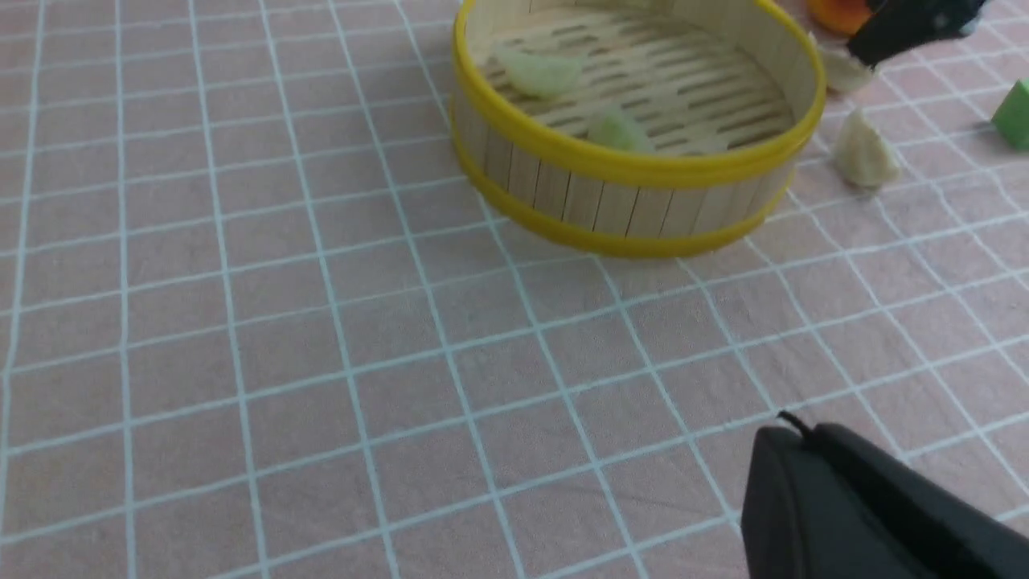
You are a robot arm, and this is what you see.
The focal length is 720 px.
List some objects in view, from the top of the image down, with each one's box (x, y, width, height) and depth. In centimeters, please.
yellow round basket: [451, 0, 375, 257], 46.1 cm
pale green object: [494, 46, 90, 54], 42.9 cm
pale green object: [587, 107, 69, 47], 39.3 cm

